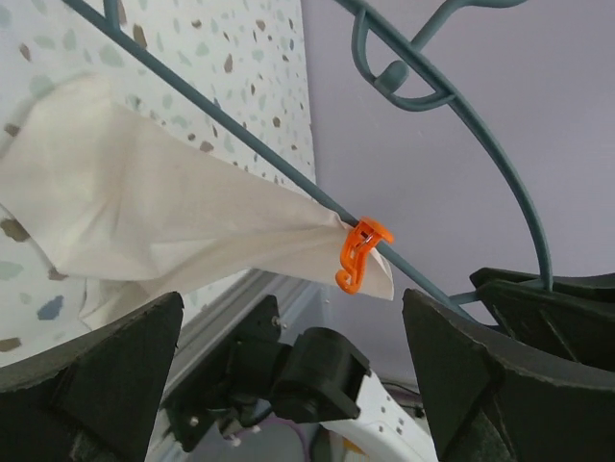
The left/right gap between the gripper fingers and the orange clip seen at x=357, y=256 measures 3.3 centimetres to the right.
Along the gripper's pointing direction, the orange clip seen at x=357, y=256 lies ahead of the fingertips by 4.8 centimetres.
